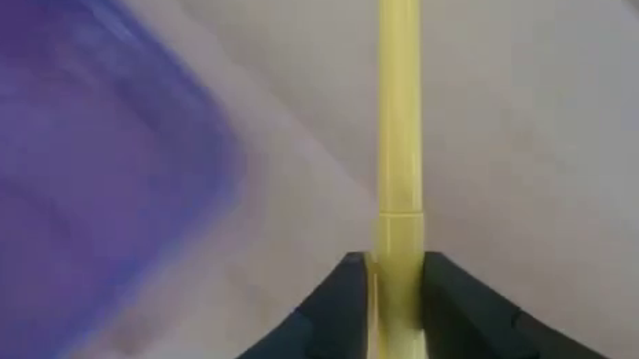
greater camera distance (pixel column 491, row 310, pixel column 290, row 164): pixel column 290, row 164
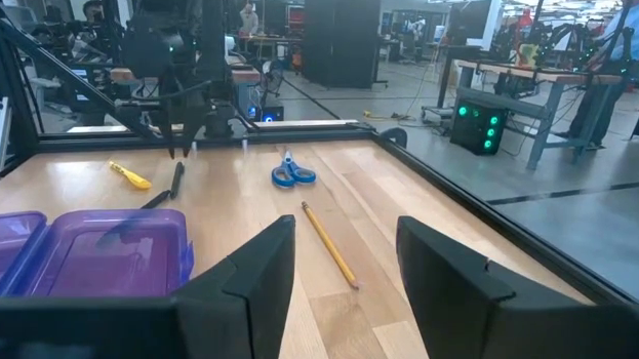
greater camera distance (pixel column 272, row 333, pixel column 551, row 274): pixel column 551, row 274
